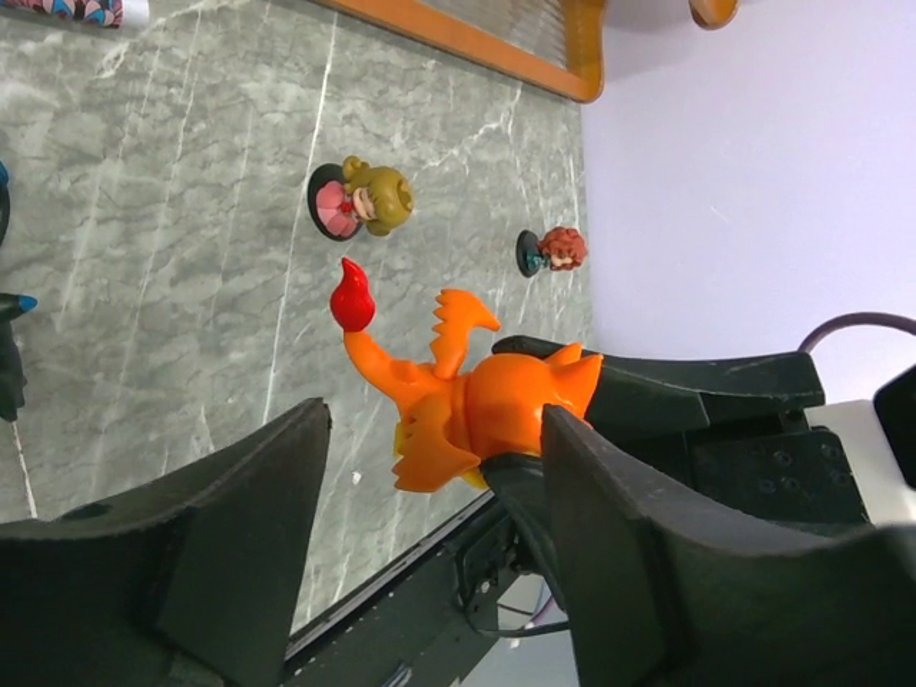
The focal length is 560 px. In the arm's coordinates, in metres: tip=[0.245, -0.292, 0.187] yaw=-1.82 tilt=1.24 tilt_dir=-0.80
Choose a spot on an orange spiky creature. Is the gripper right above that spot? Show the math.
Orange spiky creature: at (475, 415)
Going straight down, the gripper lands at: (116, 395)
Gap right in the image ~ 0.020 m
Gap up in the image ~ -0.002 m
Image right, in the arm's axes = (cos(yaw), sin(yaw)) = (cos(-1.82), sin(-1.82)) = (-0.247, -0.969)
Image up, in the arm's axes = (-sin(yaw), cos(yaw)) = (0.969, -0.247)
Move = gap right * image right + gap up * image up = 0.020 * (-0.247, -0.969) + (-0.002) * (0.969, -0.247) = (-0.007, -0.019) m
Goal = tip + move = (0.245, -0.292) + (-0.007, -0.019) = (0.238, -0.311) m
Distance to move = sqrt((-0.007)**2 + (-0.019)**2) = 0.02025 m
Lined up (within 0.02 m)? 0.02025 >= 0.02, so no
